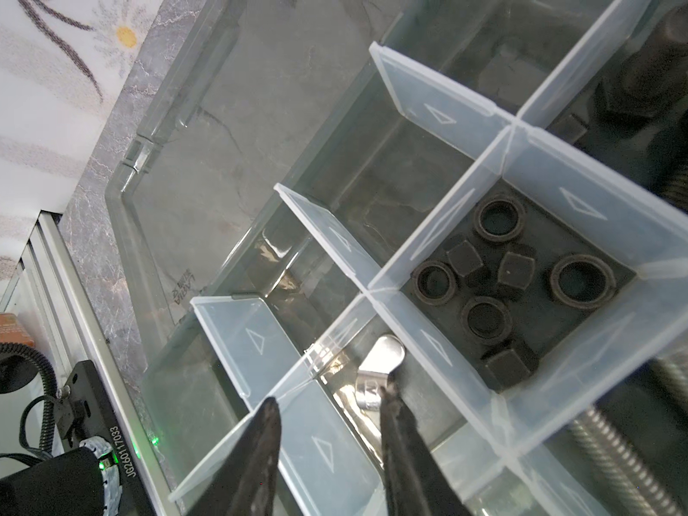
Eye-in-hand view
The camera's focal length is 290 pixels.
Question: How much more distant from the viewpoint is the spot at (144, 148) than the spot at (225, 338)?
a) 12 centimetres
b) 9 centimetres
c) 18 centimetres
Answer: a

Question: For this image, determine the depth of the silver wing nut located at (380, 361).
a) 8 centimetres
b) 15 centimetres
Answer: b

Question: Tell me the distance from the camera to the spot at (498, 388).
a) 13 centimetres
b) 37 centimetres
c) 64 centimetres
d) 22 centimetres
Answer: a

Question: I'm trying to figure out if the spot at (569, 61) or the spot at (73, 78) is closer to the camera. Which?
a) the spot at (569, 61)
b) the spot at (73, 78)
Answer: a

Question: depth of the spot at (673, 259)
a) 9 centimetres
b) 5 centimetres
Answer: a

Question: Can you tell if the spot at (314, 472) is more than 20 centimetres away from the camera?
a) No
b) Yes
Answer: a

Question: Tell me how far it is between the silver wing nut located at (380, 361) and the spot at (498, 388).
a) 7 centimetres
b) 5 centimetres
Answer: b

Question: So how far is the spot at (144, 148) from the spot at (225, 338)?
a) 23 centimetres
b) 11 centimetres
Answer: a

